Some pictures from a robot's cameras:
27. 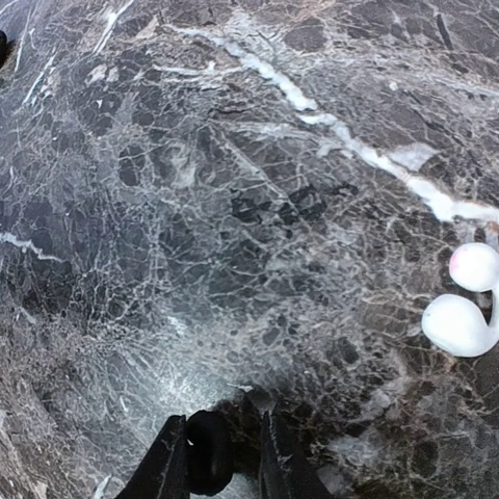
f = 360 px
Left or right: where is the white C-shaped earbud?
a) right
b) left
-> a
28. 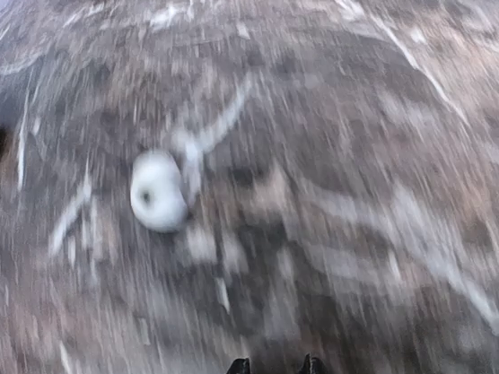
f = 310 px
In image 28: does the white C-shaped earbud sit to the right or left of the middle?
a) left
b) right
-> a
